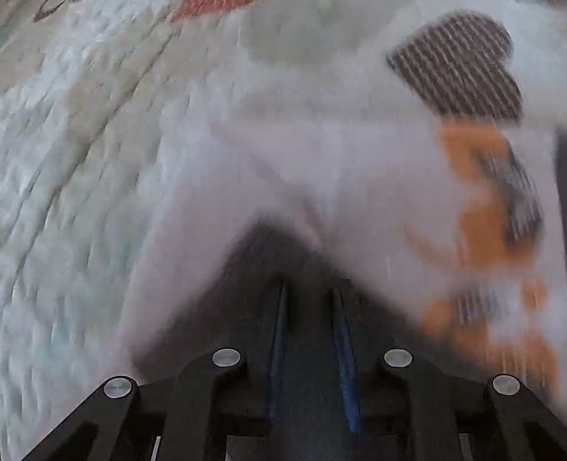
| the point at (x=96, y=6) distance from lens | 8.7 inches |
| the point at (x=12, y=87) observed depth | 8.4 inches |
| the point at (x=150, y=224) camera distance | 6.0 inches |
| measured distance the point at (x=544, y=92) to the point at (x=475, y=96) | 1.5 inches |
